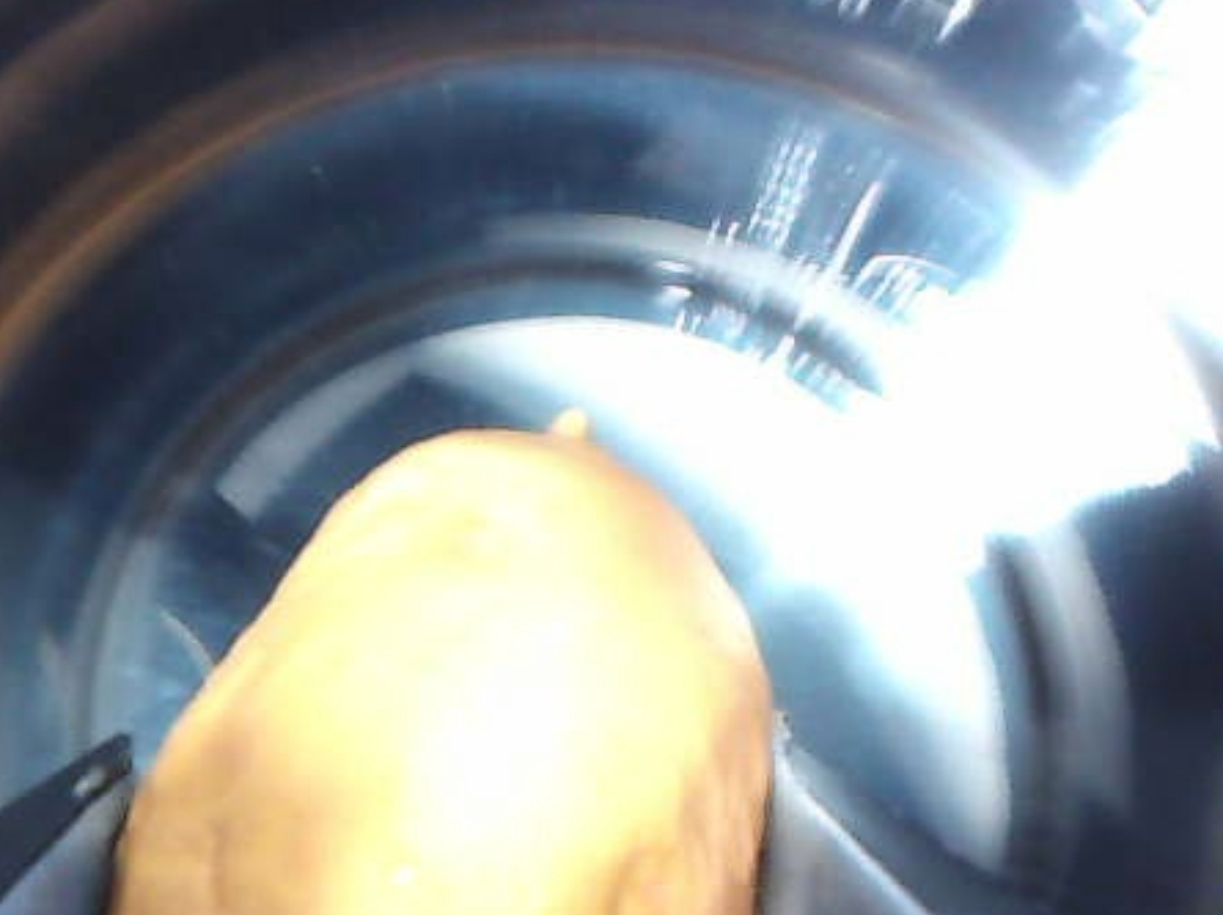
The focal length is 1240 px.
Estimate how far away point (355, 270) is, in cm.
17.7
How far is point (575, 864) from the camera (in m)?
0.093
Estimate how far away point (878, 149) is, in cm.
14.6
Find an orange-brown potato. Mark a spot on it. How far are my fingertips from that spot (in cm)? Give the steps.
Where the fingertips would meet: at (441, 768), depth ≈ 13.4 cm
Orange-brown potato: at (452, 806), depth ≈ 9.4 cm
Ahead = object depth − fingertip depth = 9.4 − 13.4 = -4.0 cm
Right of the fingertips ≈ 0.1 cm
Down from the fingertips ≈ -0.5 cm
Total distance = √(ahead² + right² + down²) = √((-4.0)² + 0.1² + (-0.5)²) = 4.0 cm
